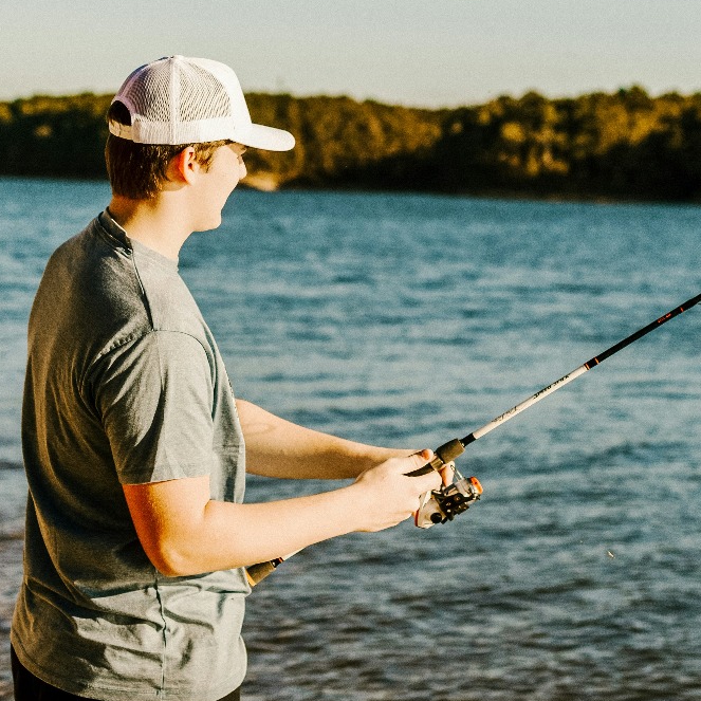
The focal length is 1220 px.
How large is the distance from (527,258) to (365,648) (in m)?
42.1

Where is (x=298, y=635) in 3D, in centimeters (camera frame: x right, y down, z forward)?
(-29, 161, 694)

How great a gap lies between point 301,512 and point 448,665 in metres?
4.71

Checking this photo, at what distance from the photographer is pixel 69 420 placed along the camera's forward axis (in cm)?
203

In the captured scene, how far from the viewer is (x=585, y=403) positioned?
15.3m

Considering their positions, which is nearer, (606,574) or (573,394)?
(606,574)

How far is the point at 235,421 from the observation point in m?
2.13

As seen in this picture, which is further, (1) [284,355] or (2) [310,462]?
(1) [284,355]

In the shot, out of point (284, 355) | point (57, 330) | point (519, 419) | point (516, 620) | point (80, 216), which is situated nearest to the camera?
point (57, 330)

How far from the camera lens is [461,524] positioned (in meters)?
9.31

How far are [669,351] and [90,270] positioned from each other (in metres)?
20.8

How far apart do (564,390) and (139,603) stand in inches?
567

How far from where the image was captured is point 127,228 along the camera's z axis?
81.3 inches

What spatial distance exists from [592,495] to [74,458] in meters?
8.88

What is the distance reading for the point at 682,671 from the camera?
6.55 metres

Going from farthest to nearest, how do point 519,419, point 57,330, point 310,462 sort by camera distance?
1. point 519,419
2. point 310,462
3. point 57,330

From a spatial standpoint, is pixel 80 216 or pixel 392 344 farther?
pixel 80 216

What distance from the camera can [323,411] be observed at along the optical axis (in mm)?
14414

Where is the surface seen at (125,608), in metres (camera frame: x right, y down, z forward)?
(-0.38, 0.44, 2.09)

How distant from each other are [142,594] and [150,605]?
0.02 metres

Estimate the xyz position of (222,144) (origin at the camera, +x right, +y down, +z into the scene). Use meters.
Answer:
(-0.22, -0.35, 2.11)

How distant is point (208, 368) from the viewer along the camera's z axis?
2.00m

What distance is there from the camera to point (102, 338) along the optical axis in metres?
1.93
